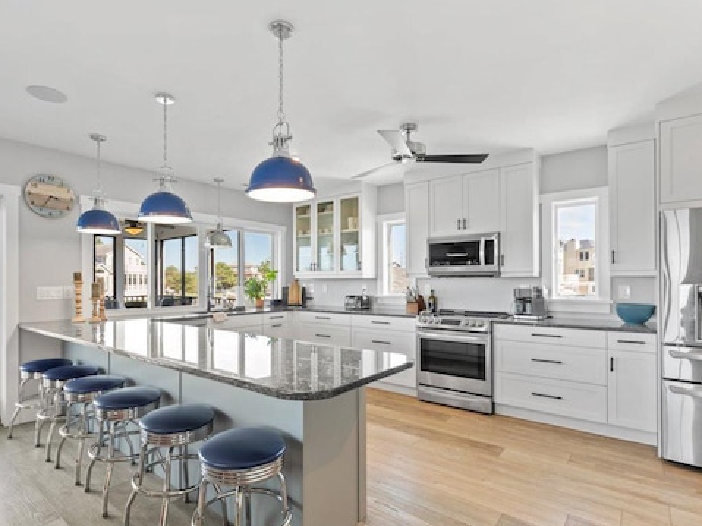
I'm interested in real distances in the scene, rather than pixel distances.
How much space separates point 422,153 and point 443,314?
199 cm

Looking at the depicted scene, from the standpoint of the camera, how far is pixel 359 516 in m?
2.20

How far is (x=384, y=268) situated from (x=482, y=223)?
1.55 meters

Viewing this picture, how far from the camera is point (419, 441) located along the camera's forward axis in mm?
3354

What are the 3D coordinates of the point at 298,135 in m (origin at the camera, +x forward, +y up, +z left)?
(3.71, 1.14, 0.49)

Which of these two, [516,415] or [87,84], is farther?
[516,415]

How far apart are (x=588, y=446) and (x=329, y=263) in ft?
11.7

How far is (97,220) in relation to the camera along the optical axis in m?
3.20

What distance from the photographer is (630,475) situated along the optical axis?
2.92 meters

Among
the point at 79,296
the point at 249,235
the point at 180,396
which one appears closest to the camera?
the point at 180,396

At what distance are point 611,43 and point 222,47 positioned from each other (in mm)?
2150

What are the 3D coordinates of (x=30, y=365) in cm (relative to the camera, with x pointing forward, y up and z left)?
(306, -82, 258)

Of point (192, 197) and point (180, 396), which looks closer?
point (180, 396)

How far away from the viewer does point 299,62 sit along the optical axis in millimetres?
2460

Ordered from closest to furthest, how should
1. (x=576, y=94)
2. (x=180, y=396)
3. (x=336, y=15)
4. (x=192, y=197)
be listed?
(x=336, y=15), (x=180, y=396), (x=576, y=94), (x=192, y=197)

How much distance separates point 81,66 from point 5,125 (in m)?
1.45

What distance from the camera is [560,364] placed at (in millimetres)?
3804

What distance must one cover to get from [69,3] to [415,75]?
6.31 ft

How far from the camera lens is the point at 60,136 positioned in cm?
348

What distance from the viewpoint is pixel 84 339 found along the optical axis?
8.34 feet

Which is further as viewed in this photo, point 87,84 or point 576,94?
point 576,94

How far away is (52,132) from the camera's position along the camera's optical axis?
133 inches

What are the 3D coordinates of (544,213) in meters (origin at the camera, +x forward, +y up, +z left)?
(4.52, 0.51, -1.99)
